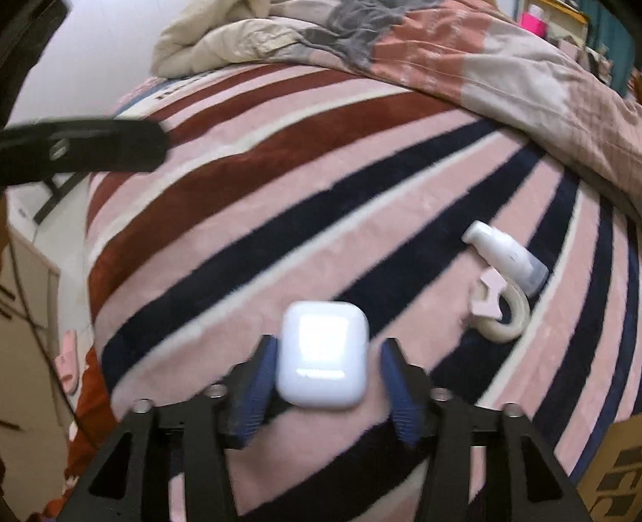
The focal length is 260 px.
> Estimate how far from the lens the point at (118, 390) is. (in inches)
~4.4 inches.
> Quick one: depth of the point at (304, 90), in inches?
~12.0 inches.
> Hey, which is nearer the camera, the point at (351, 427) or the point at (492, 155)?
The point at (351, 427).
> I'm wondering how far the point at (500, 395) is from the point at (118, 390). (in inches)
~9.0 inches.
